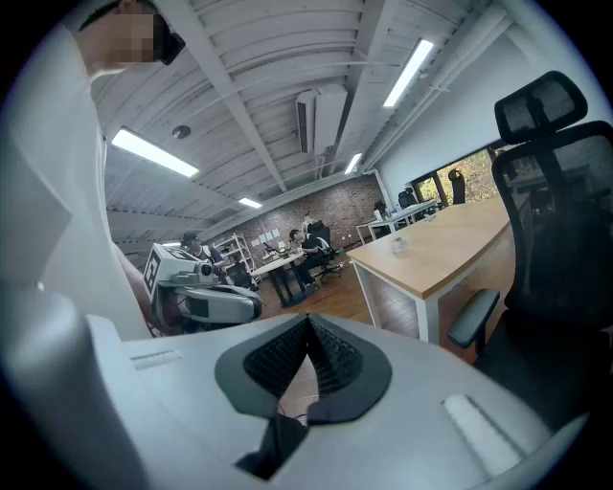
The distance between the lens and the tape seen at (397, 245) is 2 feet.
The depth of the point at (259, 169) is 10 feet.
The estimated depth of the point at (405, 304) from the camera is 4 feet.
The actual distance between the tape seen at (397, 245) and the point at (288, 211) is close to 14 feet.
